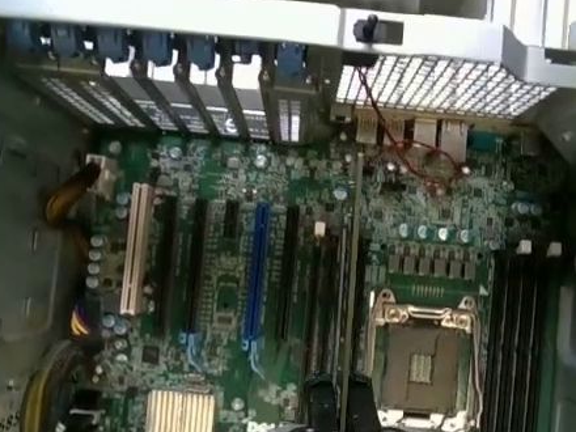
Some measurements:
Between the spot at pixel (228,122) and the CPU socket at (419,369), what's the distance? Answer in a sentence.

A straight line from the spot at pixel (228,122) to the CPU socket at (419,369) would be 0.203 m long.

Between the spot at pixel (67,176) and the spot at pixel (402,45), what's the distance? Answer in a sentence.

A straight line from the spot at pixel (67,176) to the spot at pixel (402,45) would be 0.224 m long.

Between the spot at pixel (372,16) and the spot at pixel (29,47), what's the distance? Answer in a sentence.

A straight line from the spot at pixel (372,16) to the spot at pixel (29,47) would be 0.155 m long.

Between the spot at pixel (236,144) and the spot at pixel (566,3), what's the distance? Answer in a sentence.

A straight line from the spot at pixel (236,144) to the spot at pixel (566,3) would be 0.266 m long.

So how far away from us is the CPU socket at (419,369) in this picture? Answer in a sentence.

The CPU socket at (419,369) is at a depth of 0.338 m.

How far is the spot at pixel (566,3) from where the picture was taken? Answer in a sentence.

Relative to the camera, the spot at pixel (566,3) sits at a depth of 0.385 m.

